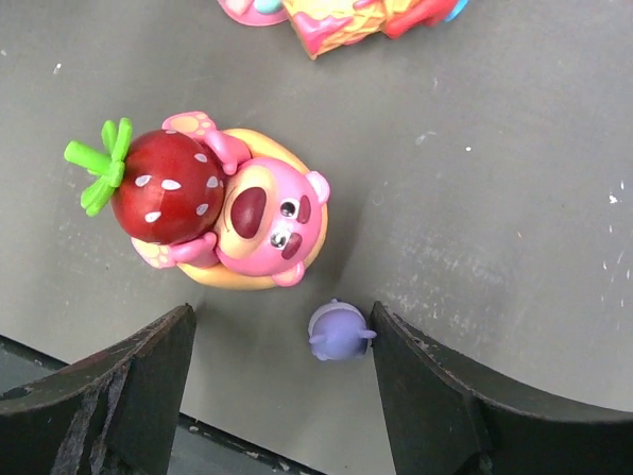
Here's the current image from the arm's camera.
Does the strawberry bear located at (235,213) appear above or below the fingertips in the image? above
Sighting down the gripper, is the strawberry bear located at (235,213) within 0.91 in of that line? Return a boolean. false
